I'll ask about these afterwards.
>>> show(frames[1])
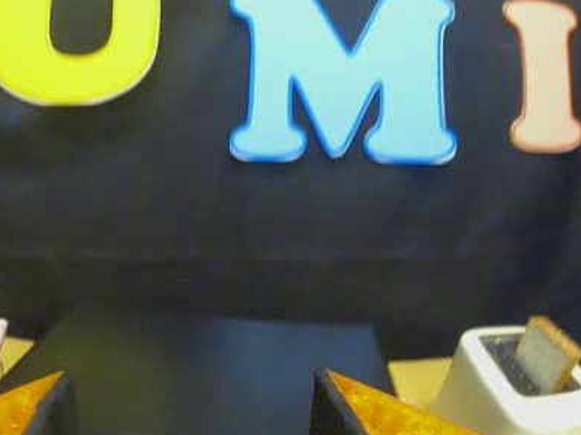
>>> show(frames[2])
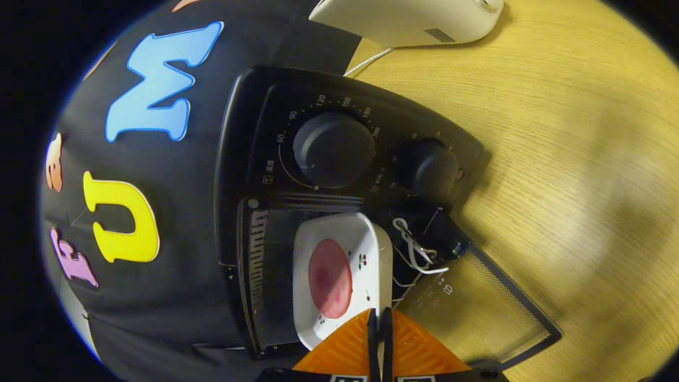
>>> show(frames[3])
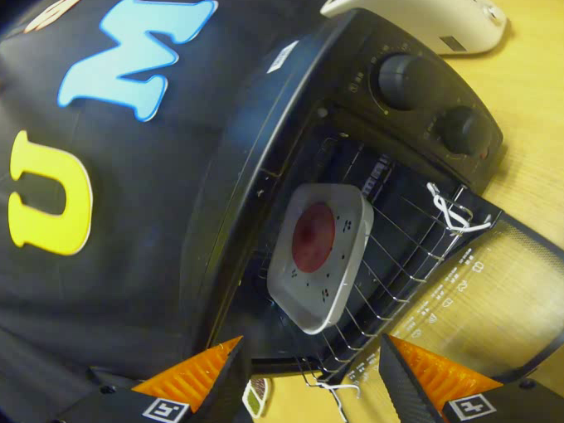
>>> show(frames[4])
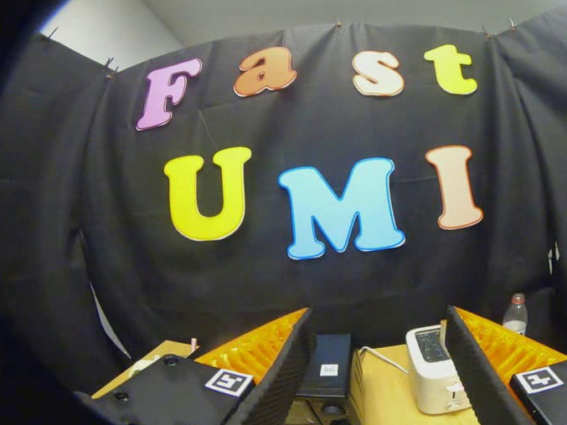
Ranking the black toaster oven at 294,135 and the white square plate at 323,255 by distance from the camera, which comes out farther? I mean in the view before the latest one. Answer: the white square plate
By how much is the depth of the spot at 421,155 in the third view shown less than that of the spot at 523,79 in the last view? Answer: 45.0 cm
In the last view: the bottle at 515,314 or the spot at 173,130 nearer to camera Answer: the bottle at 515,314
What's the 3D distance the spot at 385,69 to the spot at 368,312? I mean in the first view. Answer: 43.6 cm
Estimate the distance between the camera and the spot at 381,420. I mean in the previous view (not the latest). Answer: 17.4 cm
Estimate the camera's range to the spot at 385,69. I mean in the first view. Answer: 69.2 cm
